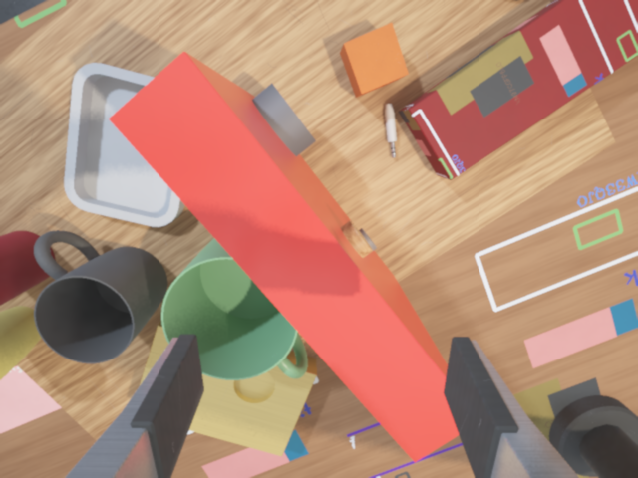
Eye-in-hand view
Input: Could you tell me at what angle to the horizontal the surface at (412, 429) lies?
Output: Roughly 0 degrees.
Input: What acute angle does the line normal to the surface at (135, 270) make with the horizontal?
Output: Roughly 1 degree.
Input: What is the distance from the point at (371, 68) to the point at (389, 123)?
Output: Roughly 2.1 inches.
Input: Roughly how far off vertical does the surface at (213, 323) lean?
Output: Roughly 1 degree.
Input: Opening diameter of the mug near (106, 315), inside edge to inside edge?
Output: Roughly 2.7 inches.
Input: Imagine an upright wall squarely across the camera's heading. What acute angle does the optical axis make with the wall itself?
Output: Roughly 16 degrees.
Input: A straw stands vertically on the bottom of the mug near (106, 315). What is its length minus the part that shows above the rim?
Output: Roughly 3.1 inches.
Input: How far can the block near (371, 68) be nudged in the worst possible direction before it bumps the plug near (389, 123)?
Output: Roughly 0.6 inches.
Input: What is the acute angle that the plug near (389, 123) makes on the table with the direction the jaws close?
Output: Roughly 81 degrees.
